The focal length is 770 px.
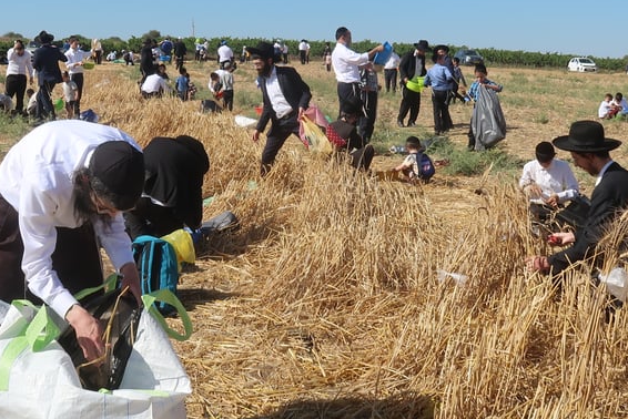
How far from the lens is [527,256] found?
4501mm

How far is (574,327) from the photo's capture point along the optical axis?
143 inches

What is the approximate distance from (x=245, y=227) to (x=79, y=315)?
13.6 feet

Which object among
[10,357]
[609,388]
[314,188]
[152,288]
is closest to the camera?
[10,357]

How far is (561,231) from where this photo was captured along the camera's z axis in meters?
4.79

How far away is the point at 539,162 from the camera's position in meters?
5.70

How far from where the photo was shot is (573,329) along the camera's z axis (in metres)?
3.65

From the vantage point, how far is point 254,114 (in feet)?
50.7

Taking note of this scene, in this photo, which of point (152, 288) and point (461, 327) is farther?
point (152, 288)

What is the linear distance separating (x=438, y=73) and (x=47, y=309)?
12.0 meters

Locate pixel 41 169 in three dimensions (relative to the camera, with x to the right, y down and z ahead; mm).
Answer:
(-901, -135, 2507)

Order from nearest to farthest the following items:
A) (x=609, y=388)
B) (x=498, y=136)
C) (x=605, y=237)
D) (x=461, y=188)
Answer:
(x=609, y=388) < (x=605, y=237) < (x=461, y=188) < (x=498, y=136)

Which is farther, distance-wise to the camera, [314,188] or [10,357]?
[314,188]

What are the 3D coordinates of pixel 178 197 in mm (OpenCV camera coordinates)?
(-990, -91, 5576)

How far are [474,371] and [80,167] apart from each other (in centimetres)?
186

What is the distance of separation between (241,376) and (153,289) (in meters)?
1.30

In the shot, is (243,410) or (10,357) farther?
(243,410)

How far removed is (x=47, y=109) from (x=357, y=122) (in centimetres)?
701

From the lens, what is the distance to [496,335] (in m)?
3.49

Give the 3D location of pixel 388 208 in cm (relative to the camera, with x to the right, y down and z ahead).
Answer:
(55, -1, 578)

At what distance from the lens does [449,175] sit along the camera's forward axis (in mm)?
9882

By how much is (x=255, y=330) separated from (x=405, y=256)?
1038mm

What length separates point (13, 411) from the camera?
96.7 inches
